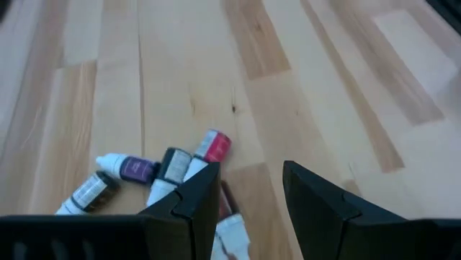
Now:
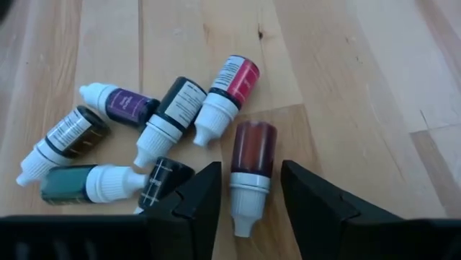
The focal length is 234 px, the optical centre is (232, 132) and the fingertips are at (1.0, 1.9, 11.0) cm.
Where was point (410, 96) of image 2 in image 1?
[341, 154]
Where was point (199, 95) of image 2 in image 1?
[187, 159]
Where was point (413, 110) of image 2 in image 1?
[344, 164]
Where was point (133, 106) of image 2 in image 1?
[142, 170]
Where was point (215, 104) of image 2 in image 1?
[197, 166]
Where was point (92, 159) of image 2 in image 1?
[106, 212]
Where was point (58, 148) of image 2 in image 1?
[81, 205]
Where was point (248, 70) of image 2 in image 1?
[220, 140]
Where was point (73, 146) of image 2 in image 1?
[93, 203]
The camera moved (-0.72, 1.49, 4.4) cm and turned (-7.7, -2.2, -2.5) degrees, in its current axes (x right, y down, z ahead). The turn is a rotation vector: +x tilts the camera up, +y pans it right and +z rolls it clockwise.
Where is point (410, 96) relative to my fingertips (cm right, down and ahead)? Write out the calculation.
In image 1: (341, 154)
Lens distortion: small
Without the rotation = (341, 154) rotated by (7.7, 2.2, 2.5) degrees = (351, 128)
Parallax in x = 351 − 410 = -59 px
Pixels from centre = 351 − 232 = 119 px
Depth = (focal length × move right − pixels from centre × move ahead) / parallax = (234 × (-0.72) − 119 × 4.4) / (-59) = (-168.48 − 523.6) / (-59) = -692.08 / (-59) = 11.7 cm
Right of the camera = (x − centre x) × depth / focal length = (410 − 232) × 11.7 / 234 = 8.9 cm
Down from the camera = (y − centre y) × depth / focal length = (96 − 132) × 11.7 / 234 = -1.8 cm
Offset = (right, down, depth) − fingertips = (8.9, -1.8, 11.7) − (1.0, 1.9, 11.0) = (7.9, -3.7, 0.7) cm
Is that point where the fingertips would close? no
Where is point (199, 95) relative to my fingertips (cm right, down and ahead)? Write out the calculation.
In image 1: (187, 159)
Lens distortion: small
Without the rotation = (187, 159) rotated by (7.7, 2.2, 2.5) degrees = (196, 126)
Parallax in y = 126 − 95 = 31 px
Pixels from centre = 126 − 132 = -6 px
Depth = (focal length × move down − pixels from centre × move ahead) / parallax = (234 × 1.49 − (-6) × 4.4) / 31 = (348.66 − (-26.4)) / 31 = 375.06 / 31 = 12.1 cm
Right of the camera = (x − centre x) × depth / focal length = (199 − 232) × 12.1 / 234 = -1.7 cm
Down from the camera = (y − centre y) × depth / focal length = (95 − 132) × 12.1 / 234 = -1.9 cm
Offset = (right, down, depth) − fingertips = (-1.7, -1.9, 12.1) − (1.0, 1.9, 11.0) = (-2.7, -3.8, 1.1) cm
Is that point where the fingertips would close? no
